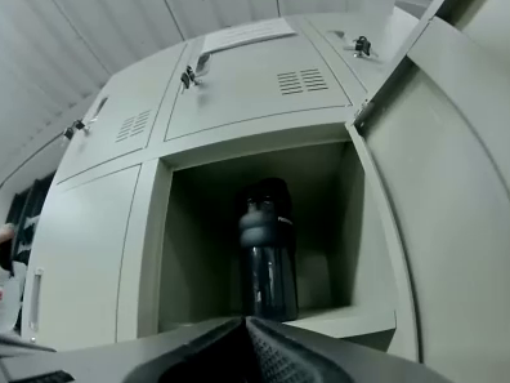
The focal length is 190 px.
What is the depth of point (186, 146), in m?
0.25
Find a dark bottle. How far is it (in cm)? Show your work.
Pixel: (269, 255)
Opposite edges: (239, 252), (295, 248)
Span in pixels = √((295 − 239)² + (252 − 248)²) = 56 px
Physical span ≈ 7.6 cm
Depth = focal length × physical span / span in pixels = 190 × 7.6 / 56 = 25.8 cm
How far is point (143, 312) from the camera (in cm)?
18.5
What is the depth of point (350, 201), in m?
0.30
